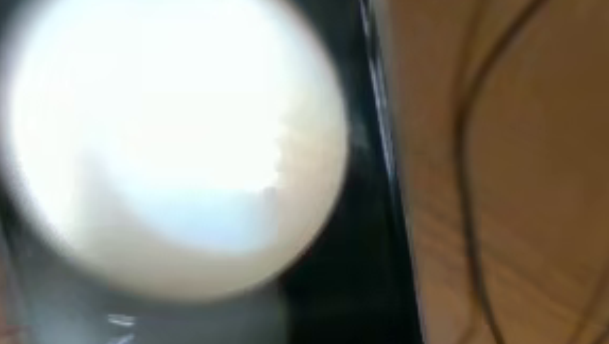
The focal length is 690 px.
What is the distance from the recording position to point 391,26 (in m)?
0.333

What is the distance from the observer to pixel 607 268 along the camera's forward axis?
46.6 centimetres

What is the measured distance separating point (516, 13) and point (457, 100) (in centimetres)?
6.3

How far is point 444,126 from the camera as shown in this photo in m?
0.360

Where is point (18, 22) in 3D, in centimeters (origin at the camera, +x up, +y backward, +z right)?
(4.8, -24.9, -9.3)

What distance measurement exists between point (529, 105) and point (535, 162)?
1.42 inches

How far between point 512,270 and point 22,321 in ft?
0.890

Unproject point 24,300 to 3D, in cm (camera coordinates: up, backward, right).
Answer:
(-4.8, -26.7, -10.1)

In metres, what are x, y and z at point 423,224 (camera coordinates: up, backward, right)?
(-0.028, -0.364, 0.064)

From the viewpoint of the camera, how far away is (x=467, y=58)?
36.2cm

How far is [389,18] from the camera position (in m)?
0.331

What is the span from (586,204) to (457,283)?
0.122 meters

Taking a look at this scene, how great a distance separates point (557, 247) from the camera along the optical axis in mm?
430

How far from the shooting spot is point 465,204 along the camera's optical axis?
379 mm

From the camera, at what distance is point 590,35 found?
0.412m

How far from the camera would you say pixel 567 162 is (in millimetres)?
420
